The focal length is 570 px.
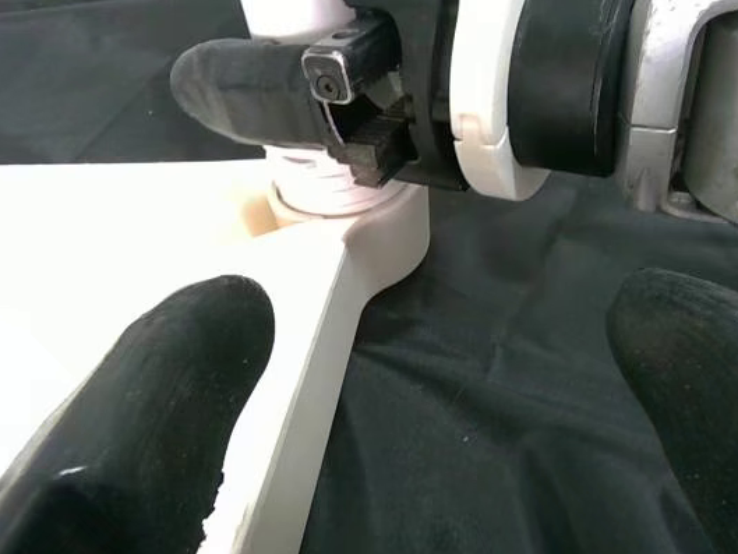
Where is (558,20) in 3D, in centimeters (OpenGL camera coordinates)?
(3.5, 4.8, -10.3)

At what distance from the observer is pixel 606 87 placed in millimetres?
100

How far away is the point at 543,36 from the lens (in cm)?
10.4

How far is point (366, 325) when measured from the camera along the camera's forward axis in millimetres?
209

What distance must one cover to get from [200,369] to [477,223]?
17.9cm

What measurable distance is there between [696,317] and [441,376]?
4.64 inches

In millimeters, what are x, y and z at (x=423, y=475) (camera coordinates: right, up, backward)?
(16, -58, -165)

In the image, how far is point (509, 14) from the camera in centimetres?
10.4

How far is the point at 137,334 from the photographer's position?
7.4cm

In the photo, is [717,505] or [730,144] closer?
[717,505]

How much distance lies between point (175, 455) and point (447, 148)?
0.088 metres

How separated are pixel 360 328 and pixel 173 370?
0.141 metres

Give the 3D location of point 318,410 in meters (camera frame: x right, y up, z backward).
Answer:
(-0.014, -0.038, -0.161)

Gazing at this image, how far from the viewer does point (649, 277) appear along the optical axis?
8.8 cm

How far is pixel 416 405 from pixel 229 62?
0.376 ft

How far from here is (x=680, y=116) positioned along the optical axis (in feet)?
0.315

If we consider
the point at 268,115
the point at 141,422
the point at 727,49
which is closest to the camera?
the point at 141,422

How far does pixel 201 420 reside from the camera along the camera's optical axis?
7.3cm

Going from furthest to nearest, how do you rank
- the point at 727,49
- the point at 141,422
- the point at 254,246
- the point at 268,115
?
the point at 254,246
the point at 268,115
the point at 727,49
the point at 141,422

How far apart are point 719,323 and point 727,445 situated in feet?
0.050

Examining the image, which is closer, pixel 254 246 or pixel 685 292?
pixel 685 292

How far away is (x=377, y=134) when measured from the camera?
0.417 feet

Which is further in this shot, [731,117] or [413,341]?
[413,341]
